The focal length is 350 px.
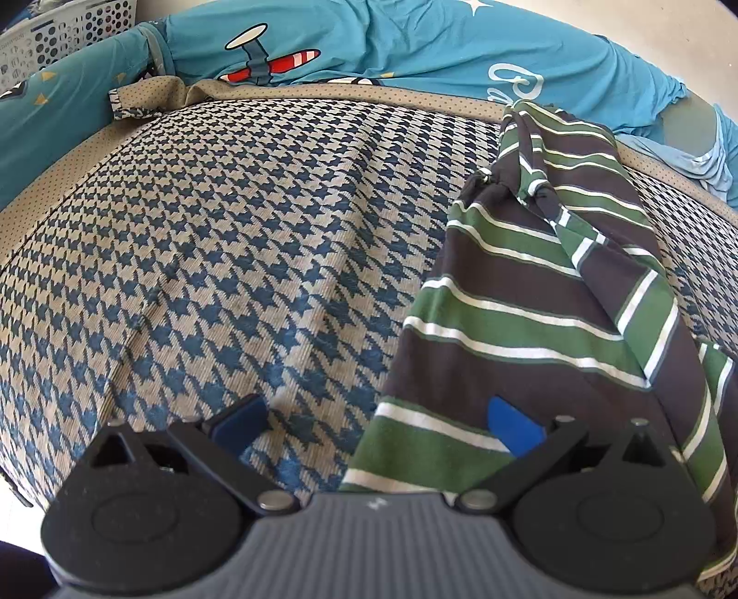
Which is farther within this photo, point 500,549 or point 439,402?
point 439,402

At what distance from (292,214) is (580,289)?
21.6 centimetres

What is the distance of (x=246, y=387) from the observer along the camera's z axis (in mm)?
158

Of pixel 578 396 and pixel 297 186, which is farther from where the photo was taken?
pixel 297 186

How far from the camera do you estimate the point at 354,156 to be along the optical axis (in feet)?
0.923

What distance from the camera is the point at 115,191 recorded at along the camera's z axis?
25.0cm

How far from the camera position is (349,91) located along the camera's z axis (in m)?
0.380

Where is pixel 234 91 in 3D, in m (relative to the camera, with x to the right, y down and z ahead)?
(-0.210, -0.335, 0.394)

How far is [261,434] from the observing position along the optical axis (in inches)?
5.63

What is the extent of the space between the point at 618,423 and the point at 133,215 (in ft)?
1.249

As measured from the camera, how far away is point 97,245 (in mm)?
206

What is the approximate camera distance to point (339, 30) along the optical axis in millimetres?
350

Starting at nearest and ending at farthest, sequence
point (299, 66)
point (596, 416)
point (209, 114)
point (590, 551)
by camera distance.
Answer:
1. point (590, 551)
2. point (596, 416)
3. point (209, 114)
4. point (299, 66)

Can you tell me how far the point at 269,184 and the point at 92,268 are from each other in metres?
0.164

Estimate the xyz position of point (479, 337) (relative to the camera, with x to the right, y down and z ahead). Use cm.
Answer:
(5.6, 1.0, 18.2)

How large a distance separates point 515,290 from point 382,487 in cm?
14.6

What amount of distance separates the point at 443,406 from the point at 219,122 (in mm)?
402

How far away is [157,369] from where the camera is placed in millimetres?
157

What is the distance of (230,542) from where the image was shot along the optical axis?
4.7cm

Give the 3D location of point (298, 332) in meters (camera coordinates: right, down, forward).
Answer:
(-0.041, 0.008, 0.175)

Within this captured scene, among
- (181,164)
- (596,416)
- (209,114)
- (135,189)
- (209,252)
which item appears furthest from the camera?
(209,114)

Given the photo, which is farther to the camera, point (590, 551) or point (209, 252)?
point (209, 252)

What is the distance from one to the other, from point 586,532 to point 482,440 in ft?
0.333
